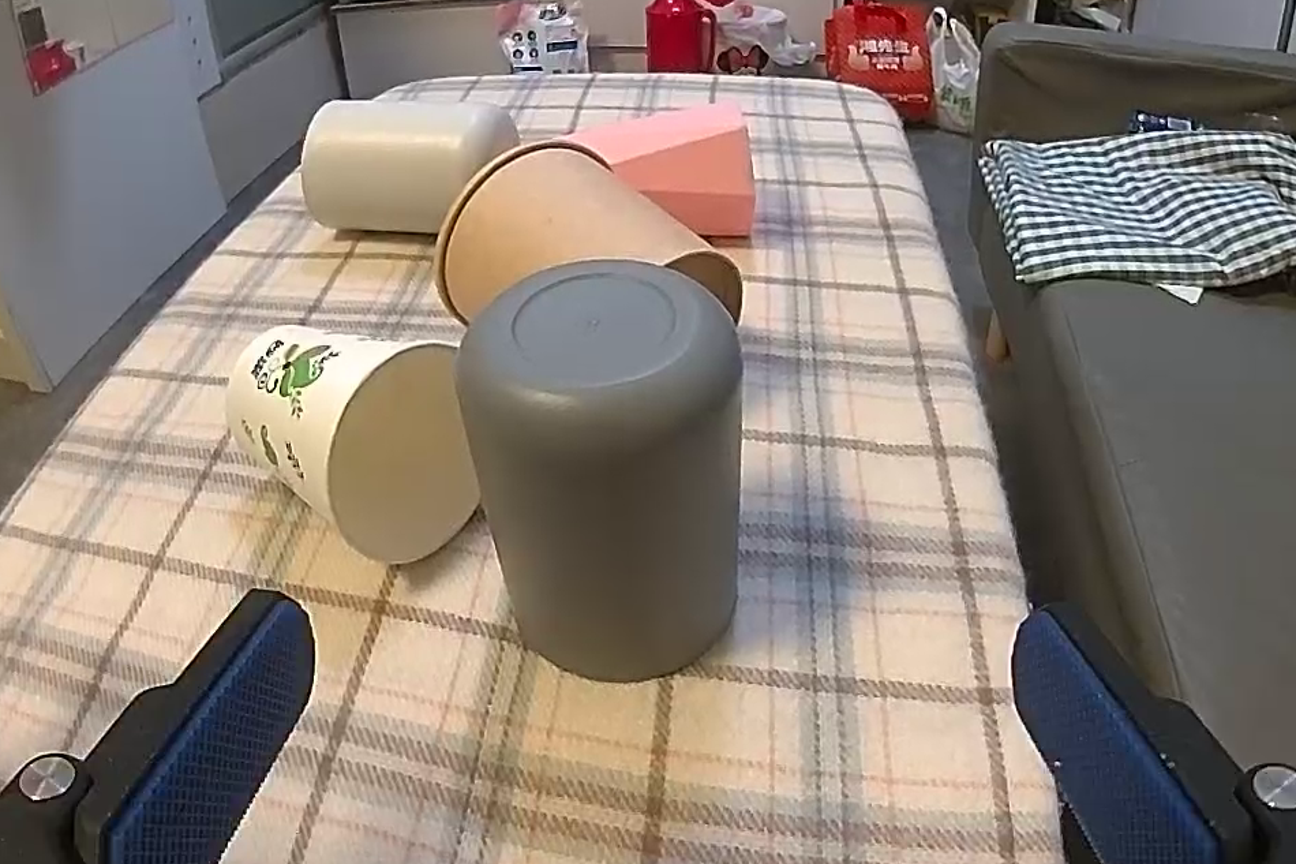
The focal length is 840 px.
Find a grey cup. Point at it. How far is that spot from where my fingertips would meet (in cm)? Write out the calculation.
Where the fingertips would meet: at (673, 591), depth ≈ 12.9 cm
Grey cup: at (602, 374), depth ≈ 17.9 cm
Forward = object depth - fingertip depth = 17.9 - 12.9 = 5.0 cm
Right of the fingertips ≈ -1.5 cm
Down from the fingertips ≈ -3.3 cm
Total distance = √(forward² + right² + down²) = √(5.0² + (-1.5)² + (-3.3)²) = 6.2 cm
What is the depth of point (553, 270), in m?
0.213
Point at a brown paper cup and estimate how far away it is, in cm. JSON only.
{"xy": [549, 202], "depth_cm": 29.5}
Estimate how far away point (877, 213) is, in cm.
43.8
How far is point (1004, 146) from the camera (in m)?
0.939
